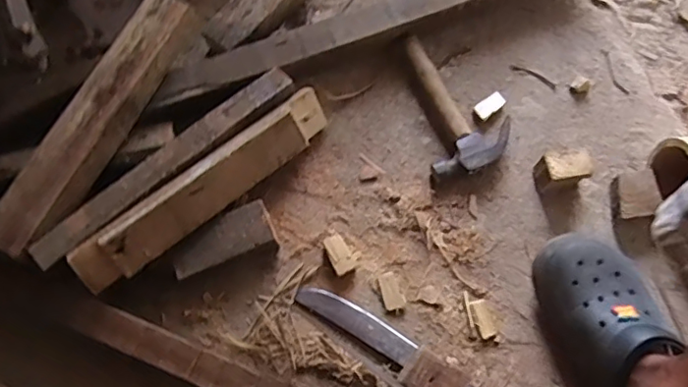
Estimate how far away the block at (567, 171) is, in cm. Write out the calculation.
Edges: (532, 174), (593, 163)
Actual size ≈ 8.1 cm
Size in the image = √((593 − 532)² + (174 − 163)²) = 62 px
Focal length ≈ 560 px
Distance from the camera = focal length × actual size / size in the image = 560 × 8.1 / 62 = 73.2 cm
